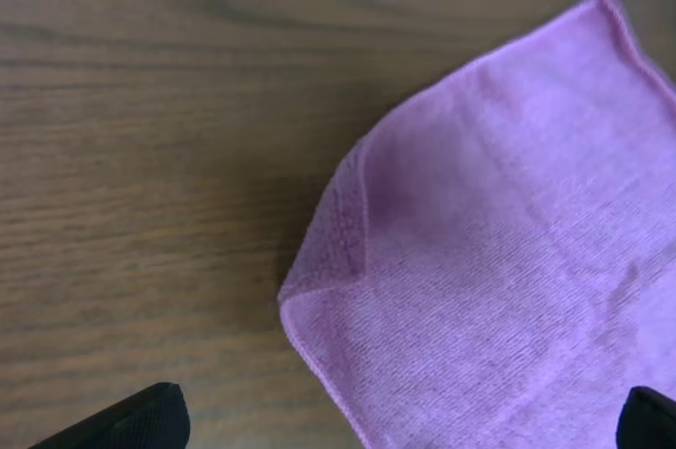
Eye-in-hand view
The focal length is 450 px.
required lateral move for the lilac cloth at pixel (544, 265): right
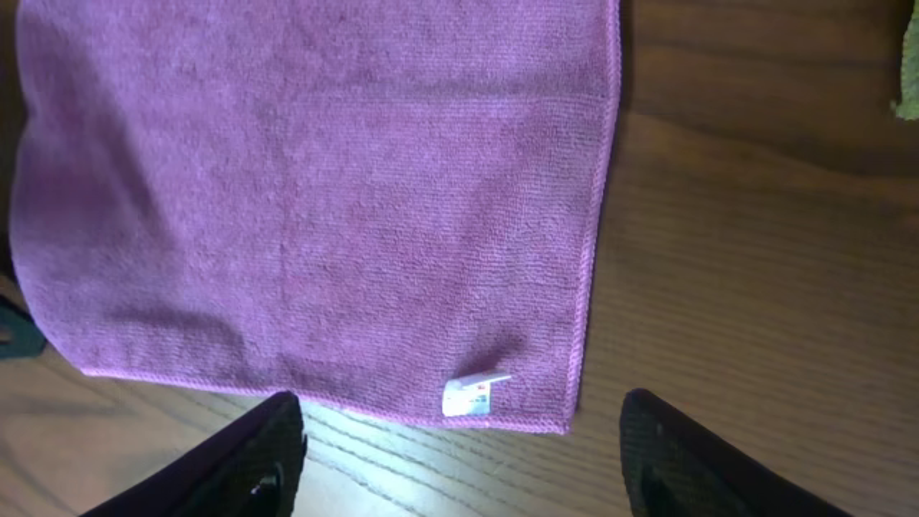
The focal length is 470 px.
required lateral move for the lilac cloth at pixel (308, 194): left
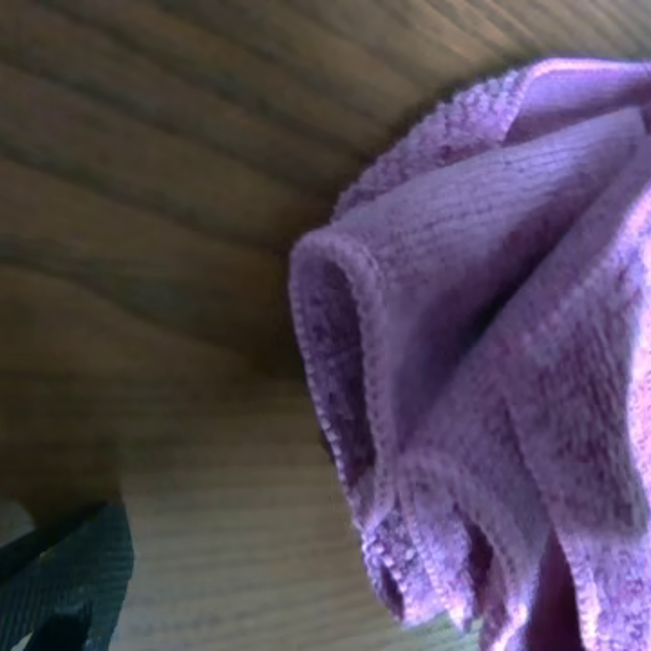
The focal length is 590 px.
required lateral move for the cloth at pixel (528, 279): right
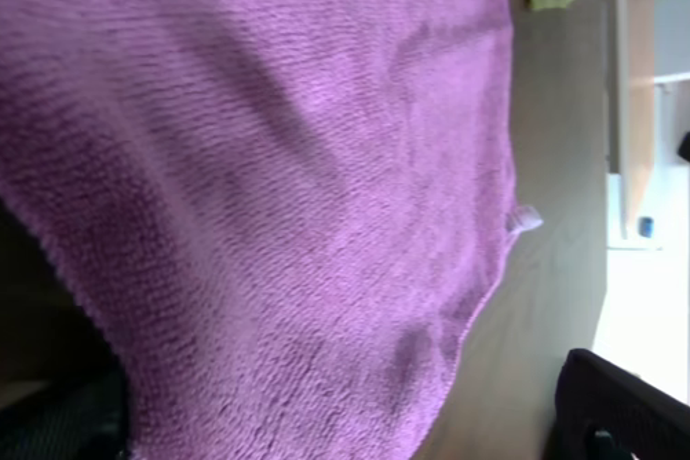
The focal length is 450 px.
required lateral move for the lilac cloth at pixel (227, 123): left
